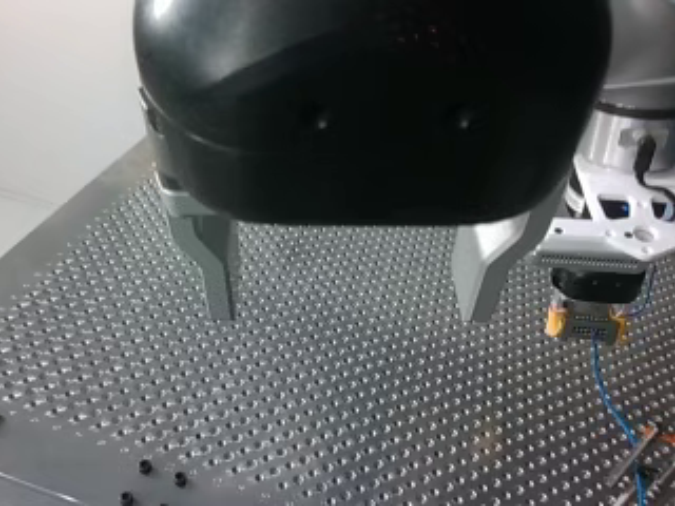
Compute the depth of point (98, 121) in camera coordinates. 168.8 centimetres
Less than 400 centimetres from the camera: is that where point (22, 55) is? Yes
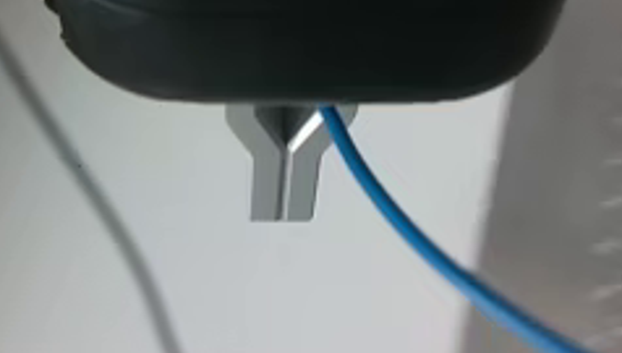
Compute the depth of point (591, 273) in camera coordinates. 32.8 centimetres
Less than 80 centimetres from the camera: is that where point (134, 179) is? Yes
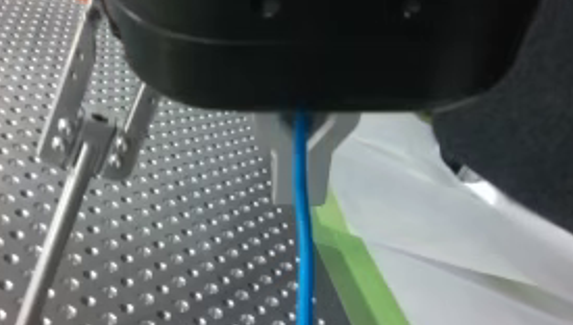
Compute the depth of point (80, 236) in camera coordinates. 35.6 centimetres
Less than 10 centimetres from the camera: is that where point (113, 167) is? No
